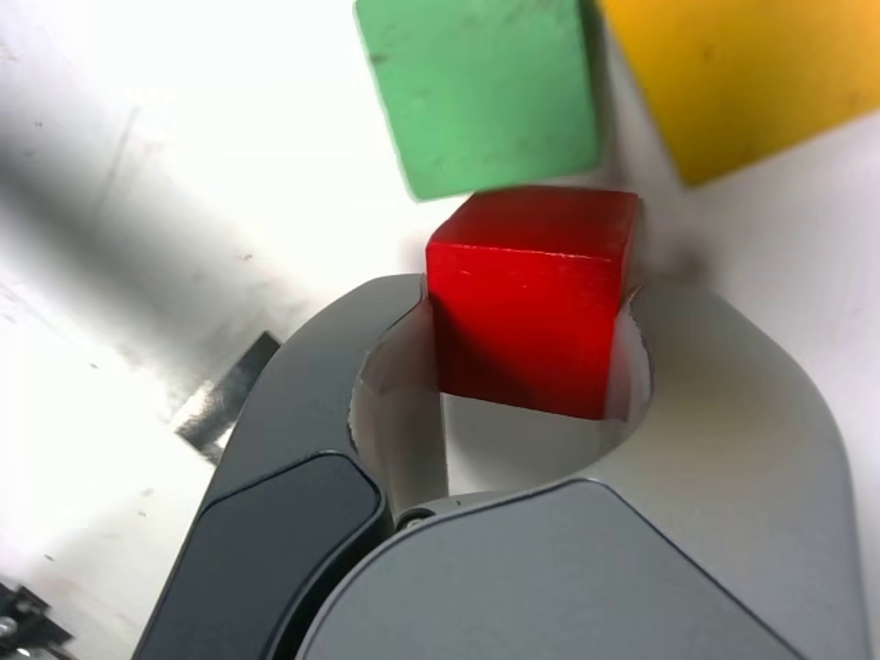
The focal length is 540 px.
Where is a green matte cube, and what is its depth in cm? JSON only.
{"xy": [484, 81], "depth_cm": 9.8}
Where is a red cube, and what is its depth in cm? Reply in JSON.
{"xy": [527, 264], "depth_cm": 10.4}
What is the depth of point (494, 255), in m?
0.106
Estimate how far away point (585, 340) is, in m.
0.108
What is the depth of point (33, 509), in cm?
40.3
